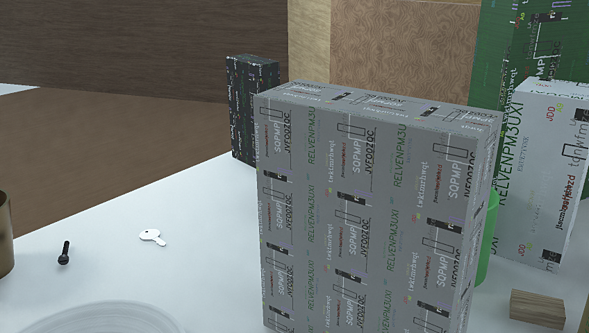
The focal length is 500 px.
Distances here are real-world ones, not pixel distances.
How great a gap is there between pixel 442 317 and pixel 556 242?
24.9 centimetres

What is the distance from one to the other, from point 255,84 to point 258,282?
0.318m

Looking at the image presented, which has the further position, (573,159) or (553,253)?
(553,253)

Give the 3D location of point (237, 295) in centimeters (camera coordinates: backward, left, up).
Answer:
(-51.1, 5.9, -13.3)

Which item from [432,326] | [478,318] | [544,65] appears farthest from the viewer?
[544,65]

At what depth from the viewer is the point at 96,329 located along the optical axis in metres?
0.454

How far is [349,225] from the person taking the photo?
36.7 cm

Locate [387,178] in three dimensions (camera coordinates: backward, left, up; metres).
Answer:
(-0.333, -0.063, -0.008)

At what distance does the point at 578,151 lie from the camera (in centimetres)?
48.2

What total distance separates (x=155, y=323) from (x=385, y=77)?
26.68 inches

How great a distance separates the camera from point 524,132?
50.6 centimetres

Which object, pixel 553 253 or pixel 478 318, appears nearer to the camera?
pixel 478 318

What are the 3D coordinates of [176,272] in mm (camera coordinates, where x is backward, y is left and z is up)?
(-548, 131, -117)

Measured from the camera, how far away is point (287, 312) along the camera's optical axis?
0.442 meters

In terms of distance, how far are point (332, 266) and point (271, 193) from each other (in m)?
0.076

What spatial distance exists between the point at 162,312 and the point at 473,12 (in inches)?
26.64

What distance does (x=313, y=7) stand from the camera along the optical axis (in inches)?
59.68

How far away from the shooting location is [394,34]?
3.037 feet

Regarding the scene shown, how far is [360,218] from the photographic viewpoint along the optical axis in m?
0.358

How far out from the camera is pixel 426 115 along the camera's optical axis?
1.078ft

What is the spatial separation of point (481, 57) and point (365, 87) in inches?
16.96

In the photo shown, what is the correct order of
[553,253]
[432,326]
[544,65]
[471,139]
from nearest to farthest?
[471,139]
[432,326]
[553,253]
[544,65]
